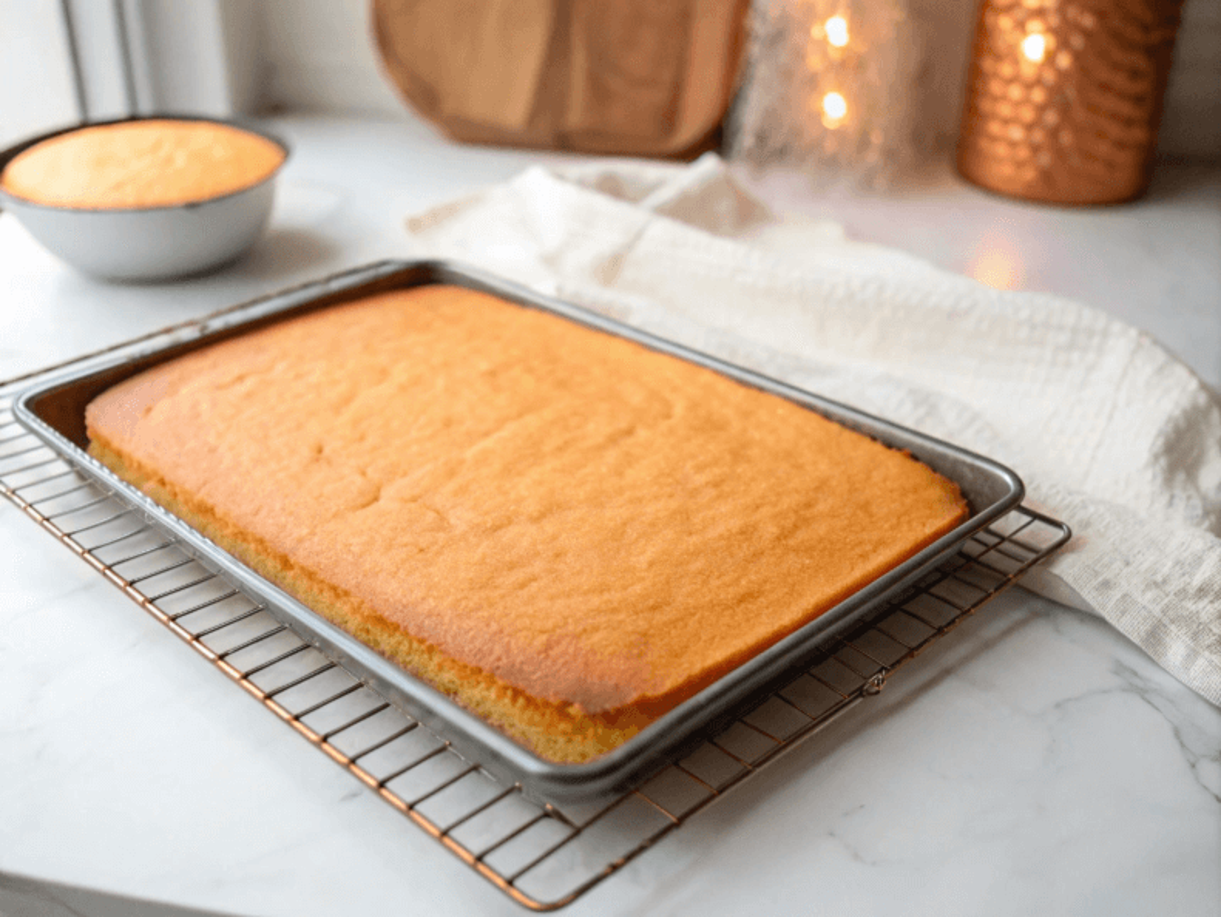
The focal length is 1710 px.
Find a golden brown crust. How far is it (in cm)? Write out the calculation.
Position in the image: (519, 504)
Edges: (87, 417), (939, 534)
Span in the image = √((939 − 87)² + (534 − 417)²) = 860 px
True span ≈ 30.0 cm
Depth = focal length × true span ÷ span in the image = 1710 × 30.0 ÷ 860 = 59.7 cm
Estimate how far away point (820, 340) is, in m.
0.77
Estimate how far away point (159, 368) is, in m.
0.68
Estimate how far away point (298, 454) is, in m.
0.62
